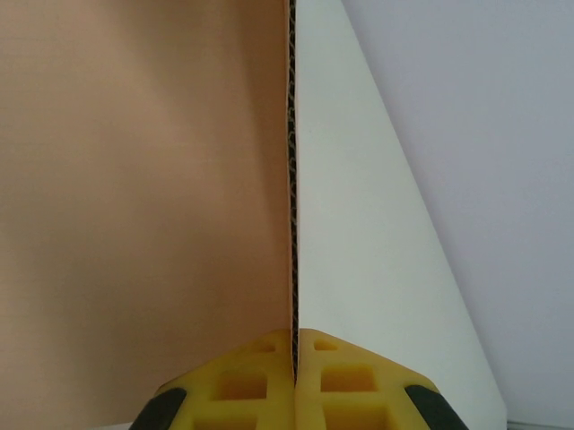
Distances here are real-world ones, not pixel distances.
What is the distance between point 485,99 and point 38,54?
0.445 metres

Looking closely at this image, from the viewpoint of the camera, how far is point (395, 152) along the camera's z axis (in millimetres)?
464

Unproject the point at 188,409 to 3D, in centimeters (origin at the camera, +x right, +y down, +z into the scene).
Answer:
(-1.6, 3.2, 5.7)

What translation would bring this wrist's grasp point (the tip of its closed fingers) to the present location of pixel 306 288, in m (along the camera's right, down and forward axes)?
(0.011, 0.016, 0.150)

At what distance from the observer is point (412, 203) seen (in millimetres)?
469

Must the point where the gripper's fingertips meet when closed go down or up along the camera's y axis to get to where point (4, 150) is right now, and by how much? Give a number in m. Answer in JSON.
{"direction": "up", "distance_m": 0.058}

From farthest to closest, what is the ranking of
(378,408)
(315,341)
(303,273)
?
(303,273) > (315,341) > (378,408)

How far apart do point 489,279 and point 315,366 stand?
0.540 metres

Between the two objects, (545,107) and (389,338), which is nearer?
(389,338)

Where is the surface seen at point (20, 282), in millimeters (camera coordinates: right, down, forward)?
(-92, 24, 119)

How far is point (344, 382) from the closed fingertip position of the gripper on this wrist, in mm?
24

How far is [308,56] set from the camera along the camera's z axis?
0.328 metres

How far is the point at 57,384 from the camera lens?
0.121 meters

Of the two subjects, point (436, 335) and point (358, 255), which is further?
point (436, 335)

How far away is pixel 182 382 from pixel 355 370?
3.4cm

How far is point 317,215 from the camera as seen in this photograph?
27.5cm

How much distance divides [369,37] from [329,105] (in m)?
0.178

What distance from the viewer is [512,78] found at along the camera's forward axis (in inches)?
15.64

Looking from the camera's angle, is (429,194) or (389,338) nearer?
(389,338)

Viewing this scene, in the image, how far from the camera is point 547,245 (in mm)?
459

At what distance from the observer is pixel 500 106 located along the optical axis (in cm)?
41.5

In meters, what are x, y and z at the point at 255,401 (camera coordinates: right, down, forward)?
(-0.006, 0.032, 0.059)

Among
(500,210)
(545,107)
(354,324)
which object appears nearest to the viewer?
(354,324)

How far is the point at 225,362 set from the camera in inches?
2.87

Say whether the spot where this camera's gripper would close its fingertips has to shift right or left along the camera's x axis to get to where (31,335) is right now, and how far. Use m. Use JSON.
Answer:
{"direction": "left", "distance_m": 0.089}

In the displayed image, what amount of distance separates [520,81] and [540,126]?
0.191 ft

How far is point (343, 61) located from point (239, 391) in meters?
0.392
